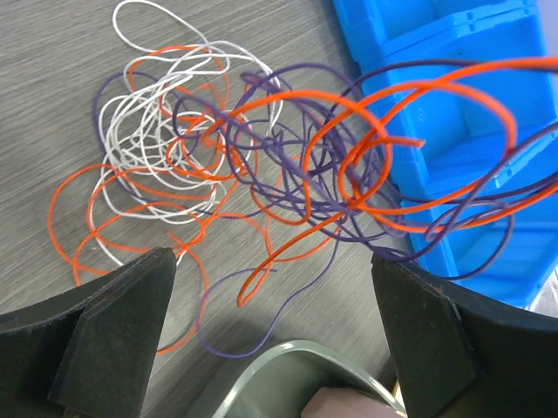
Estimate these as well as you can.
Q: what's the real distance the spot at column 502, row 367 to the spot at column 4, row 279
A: 26.7cm
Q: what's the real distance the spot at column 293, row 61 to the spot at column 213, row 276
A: 22.8cm
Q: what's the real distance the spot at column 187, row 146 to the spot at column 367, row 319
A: 27.3cm
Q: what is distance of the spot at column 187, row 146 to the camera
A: 28.6cm
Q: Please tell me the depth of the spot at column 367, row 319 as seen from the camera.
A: 39.2cm
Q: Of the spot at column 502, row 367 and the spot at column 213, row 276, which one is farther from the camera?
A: The spot at column 213, row 276
